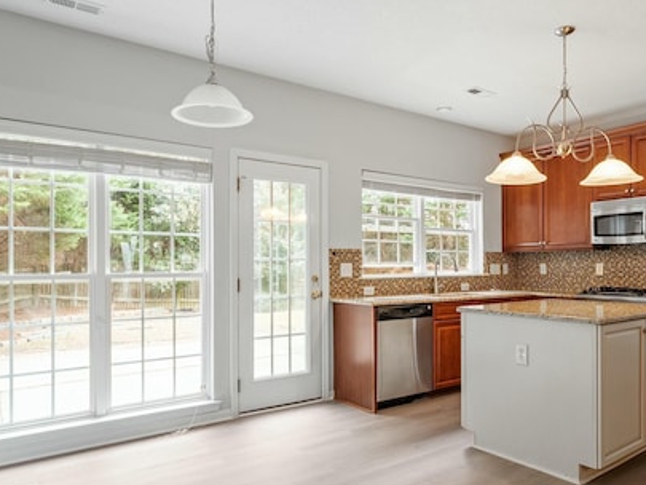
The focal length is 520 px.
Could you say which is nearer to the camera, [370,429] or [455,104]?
[370,429]

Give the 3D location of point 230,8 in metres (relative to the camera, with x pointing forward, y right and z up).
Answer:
(3.36, -0.54, 1.41)

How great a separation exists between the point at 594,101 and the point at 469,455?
366 cm

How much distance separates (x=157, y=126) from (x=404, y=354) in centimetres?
264

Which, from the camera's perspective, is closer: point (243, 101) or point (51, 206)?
point (51, 206)

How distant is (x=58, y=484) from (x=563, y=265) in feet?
17.1

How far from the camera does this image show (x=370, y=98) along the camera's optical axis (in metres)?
4.99

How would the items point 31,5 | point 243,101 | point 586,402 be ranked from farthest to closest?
point 243,101
point 31,5
point 586,402

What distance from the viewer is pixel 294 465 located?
3.13m

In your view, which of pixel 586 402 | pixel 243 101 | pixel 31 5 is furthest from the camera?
pixel 243 101

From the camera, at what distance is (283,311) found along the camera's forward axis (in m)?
4.53

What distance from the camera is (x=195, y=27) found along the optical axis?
12.0 ft

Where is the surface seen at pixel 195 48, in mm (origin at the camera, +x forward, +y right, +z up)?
(4013, -897, 1387)

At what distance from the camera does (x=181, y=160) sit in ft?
13.4

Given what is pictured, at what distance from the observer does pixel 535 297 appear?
561 centimetres

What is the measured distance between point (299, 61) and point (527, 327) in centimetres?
262

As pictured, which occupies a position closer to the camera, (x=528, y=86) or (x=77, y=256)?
(x=77, y=256)

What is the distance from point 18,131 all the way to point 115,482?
221 centimetres

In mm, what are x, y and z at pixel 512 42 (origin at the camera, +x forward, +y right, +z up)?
(3640, 1340, 1402)

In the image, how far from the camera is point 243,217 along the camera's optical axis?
4.35m

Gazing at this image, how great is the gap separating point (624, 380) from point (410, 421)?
5.49 ft

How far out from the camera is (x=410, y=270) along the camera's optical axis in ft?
17.9

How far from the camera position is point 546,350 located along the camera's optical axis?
284cm
